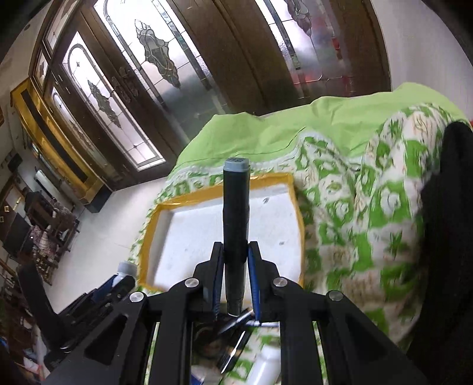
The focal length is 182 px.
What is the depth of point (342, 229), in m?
0.210
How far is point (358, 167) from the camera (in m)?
0.264
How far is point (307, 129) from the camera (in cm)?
30.1
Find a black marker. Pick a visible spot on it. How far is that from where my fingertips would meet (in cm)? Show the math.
Where the fingertips would meet: at (237, 249), depth ≈ 12.9 cm
Black marker: at (234, 224), depth ≈ 9.6 cm
Forward = object depth - fingertip depth = 9.6 - 12.9 = -3.3 cm
Right of the fingertips ≈ -0.2 cm
Down from the fingertips ≈ -2.3 cm
Straight-line distance = sqrt(forward^2 + right^2 + down^2) = sqrt((-3.3)^2 + (-0.2)^2 + (-2.3)^2) = 4.0 cm
